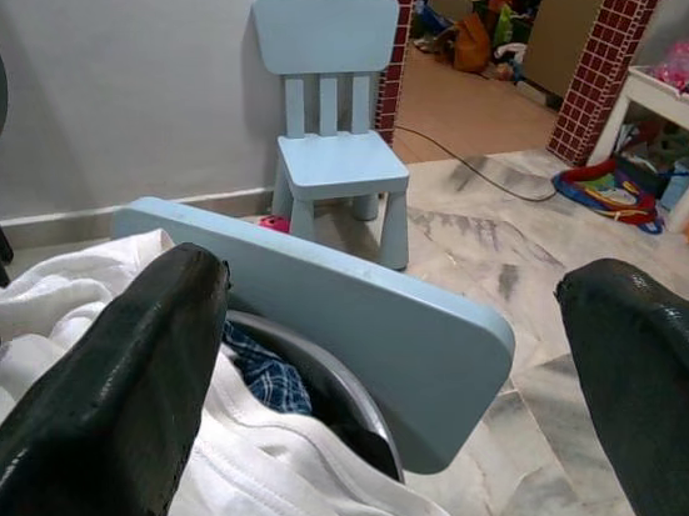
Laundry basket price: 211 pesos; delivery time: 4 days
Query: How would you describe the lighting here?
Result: Fairly soft and dim indoor light
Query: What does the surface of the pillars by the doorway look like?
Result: They are covered in small dark red tiles with pale lines between them.
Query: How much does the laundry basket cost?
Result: The laundry basket costs 211 pesos.
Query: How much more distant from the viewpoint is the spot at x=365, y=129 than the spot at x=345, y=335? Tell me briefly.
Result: Approximately 3.3 feet.
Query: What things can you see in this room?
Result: There is a small chair, a light blue board-like piece, a metal basin with clothes, a cable, and some clutter near a white table.
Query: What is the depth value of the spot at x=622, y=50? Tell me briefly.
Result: Depth: 5.5 feet.
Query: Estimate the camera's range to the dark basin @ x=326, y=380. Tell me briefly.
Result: Depth: 1.2 feet.
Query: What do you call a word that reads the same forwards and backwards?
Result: A palindrome
